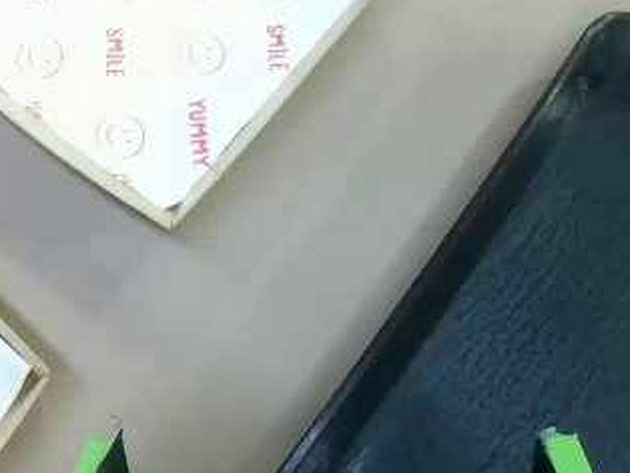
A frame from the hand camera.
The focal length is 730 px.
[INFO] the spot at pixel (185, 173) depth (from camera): 25.8 cm
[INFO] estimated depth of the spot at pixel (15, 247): 24.5 cm
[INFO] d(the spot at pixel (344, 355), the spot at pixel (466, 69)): 12.2 cm
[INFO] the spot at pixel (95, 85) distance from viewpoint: 25.9 cm
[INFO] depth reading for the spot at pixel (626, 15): 26.2 cm
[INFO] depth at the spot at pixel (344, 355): 25.2 cm
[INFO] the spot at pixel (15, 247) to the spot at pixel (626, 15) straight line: 24.9 cm
